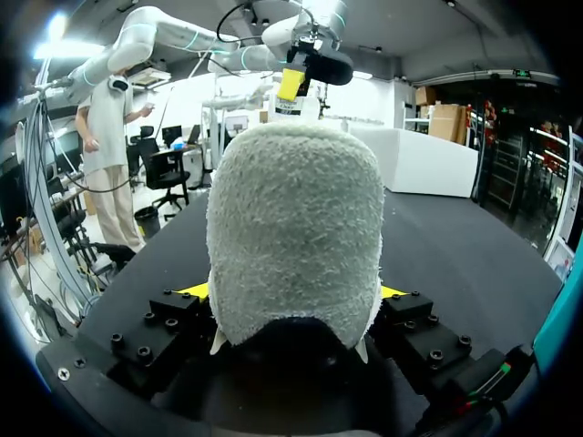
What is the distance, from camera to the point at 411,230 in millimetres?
234

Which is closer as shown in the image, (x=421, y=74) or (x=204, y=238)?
(x=204, y=238)

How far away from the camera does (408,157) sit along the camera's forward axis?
350 mm

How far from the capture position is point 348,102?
377.7 cm

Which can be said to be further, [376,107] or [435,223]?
[376,107]

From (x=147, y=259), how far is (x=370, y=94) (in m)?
5.050

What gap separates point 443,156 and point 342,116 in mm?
4037

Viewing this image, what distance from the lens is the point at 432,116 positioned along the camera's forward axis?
256.7 cm

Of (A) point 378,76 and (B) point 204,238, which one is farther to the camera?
(A) point 378,76

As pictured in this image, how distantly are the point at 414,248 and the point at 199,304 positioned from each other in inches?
8.77

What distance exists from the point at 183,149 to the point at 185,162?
674 mm

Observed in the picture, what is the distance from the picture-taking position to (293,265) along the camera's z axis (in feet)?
0.183

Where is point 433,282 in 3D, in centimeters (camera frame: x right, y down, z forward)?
(13.5, 6.6, 14.2)

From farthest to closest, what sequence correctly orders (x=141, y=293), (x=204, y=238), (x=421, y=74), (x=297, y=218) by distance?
1. (x=421, y=74)
2. (x=204, y=238)
3. (x=141, y=293)
4. (x=297, y=218)

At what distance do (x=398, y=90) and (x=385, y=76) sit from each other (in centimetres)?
49.8

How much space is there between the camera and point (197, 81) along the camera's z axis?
3514mm

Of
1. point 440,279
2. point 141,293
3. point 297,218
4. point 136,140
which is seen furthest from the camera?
point 136,140

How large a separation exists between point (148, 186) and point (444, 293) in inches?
98.46

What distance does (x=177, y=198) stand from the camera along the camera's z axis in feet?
6.980

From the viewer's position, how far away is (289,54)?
0.227 m

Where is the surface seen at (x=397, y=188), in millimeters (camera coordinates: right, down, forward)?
(234, -58, 384)

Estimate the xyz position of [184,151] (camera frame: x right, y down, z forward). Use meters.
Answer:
(-1.078, -0.629, 1.630)

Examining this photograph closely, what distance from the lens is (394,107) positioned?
3.825 m
